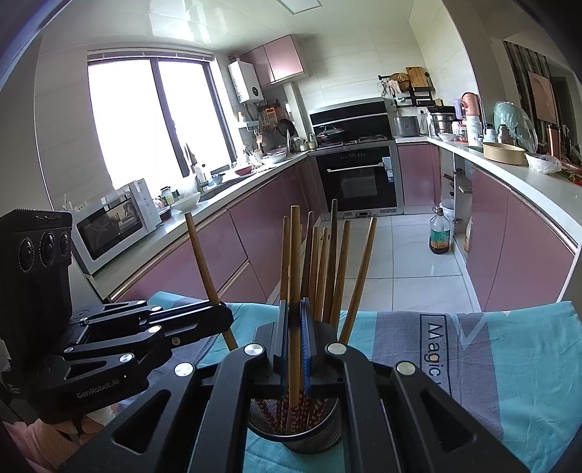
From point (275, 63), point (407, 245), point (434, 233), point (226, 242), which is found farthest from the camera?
point (275, 63)

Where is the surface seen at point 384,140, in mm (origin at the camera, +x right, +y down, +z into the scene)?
(831, -1009, 1715)

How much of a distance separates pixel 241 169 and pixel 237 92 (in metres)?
1.002

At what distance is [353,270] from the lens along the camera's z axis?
1498mm

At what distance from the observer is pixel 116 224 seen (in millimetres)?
659

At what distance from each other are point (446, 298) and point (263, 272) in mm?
1086

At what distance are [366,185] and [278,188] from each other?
0.931 m

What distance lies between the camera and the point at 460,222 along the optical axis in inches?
47.44

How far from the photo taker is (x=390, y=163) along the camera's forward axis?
1.768m

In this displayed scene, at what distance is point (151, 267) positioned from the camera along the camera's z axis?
0.655m

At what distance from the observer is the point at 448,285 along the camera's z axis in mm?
1097

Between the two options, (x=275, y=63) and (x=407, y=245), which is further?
(x=275, y=63)

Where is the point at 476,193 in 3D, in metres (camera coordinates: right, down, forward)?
(0.894, -0.283, 0.783)

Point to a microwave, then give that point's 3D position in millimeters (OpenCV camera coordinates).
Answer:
(113, 222), at (-687, -113, 647)

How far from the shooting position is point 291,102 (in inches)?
83.70

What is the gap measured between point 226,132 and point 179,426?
2.325 meters

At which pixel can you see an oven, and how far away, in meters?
(360,178), 1.960 meters

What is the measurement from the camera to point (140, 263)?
0.616 meters

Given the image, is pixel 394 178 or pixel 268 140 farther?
pixel 268 140
